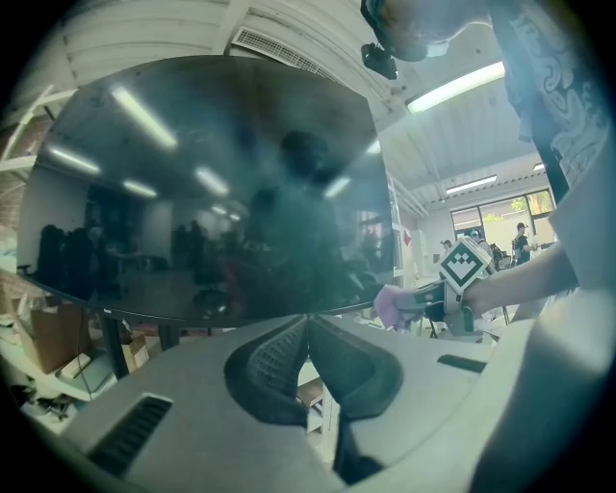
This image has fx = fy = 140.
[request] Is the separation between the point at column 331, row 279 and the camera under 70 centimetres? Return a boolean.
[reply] True
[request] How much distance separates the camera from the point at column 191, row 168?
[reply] 20.4 centimetres
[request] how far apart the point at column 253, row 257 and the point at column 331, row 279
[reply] 16.5 centimetres
